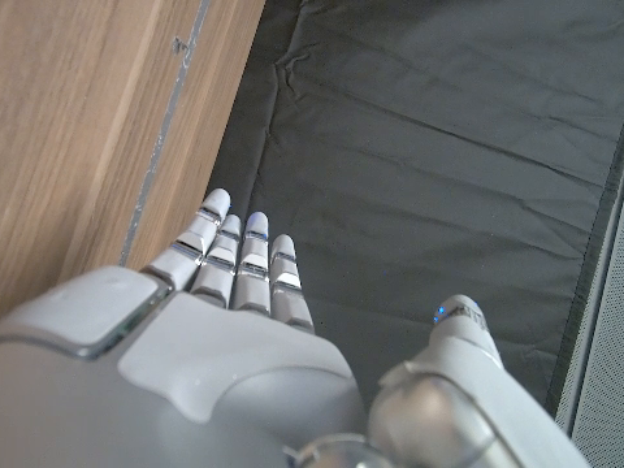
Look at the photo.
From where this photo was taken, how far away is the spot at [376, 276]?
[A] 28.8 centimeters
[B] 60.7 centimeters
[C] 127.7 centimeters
[B] 60.7 centimeters
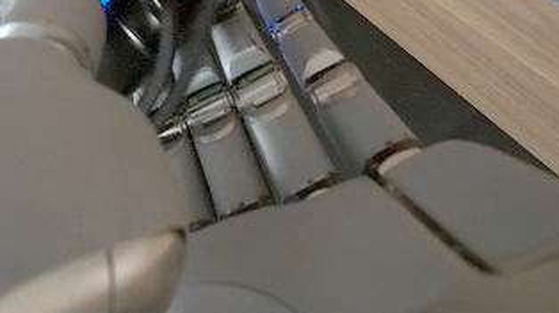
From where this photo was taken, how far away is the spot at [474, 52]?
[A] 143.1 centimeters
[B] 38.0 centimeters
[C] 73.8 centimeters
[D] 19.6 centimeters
[B] 38.0 centimeters
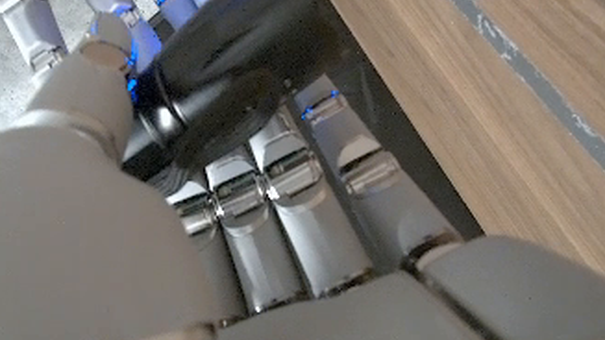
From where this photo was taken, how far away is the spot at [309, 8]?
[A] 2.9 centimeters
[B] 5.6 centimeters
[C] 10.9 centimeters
[C] 10.9 centimeters
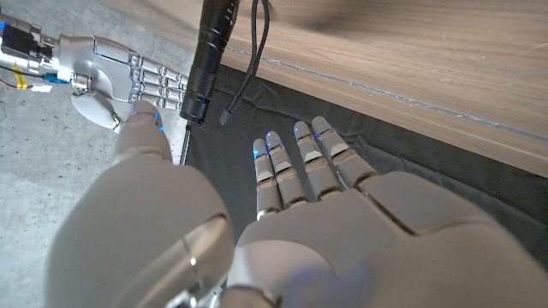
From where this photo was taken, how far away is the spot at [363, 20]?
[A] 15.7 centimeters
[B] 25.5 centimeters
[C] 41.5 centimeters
[A] 15.7 centimeters
